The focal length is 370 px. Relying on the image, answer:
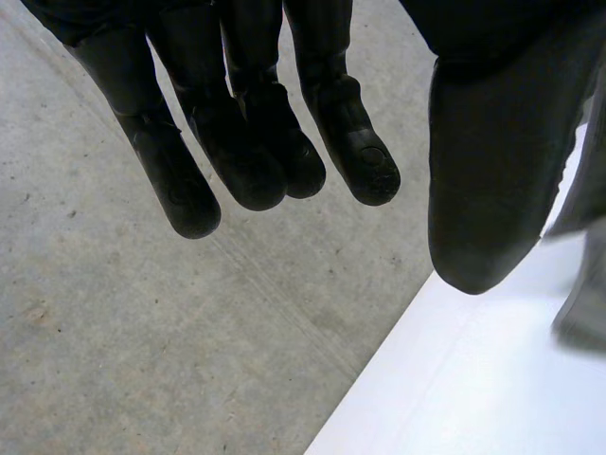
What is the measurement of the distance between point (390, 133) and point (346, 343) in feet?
1.440

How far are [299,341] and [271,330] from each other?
0.168ft

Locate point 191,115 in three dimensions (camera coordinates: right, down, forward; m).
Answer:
(-0.042, -0.043, 0.137)

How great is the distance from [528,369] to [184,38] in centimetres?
47.4

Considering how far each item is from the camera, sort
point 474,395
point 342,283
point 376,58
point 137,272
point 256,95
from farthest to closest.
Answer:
point 376,58 > point 342,283 > point 137,272 > point 474,395 > point 256,95

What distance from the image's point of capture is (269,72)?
0.144m

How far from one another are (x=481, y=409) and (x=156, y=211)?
0.508 metres

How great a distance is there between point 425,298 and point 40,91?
704mm

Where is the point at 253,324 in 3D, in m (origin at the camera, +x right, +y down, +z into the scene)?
(-0.079, 0.146, 0.579)

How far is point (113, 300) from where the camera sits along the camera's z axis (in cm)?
51.5

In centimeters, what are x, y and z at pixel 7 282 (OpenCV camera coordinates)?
(-38.3, 6.8, 47.5)

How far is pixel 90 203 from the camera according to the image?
53.5 centimetres

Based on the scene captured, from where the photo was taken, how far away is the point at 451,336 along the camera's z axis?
0.548m

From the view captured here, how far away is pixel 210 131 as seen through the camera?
13.2 cm

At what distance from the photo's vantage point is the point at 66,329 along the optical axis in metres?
0.487

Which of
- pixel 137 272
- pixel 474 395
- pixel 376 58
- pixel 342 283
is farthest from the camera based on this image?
pixel 376 58

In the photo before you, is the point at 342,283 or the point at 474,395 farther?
the point at 342,283

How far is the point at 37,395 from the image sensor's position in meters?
0.459

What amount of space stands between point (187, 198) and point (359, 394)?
1.771ft

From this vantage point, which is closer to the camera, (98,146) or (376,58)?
(98,146)

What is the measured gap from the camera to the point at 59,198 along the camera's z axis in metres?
0.521

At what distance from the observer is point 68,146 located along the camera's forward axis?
0.543 meters
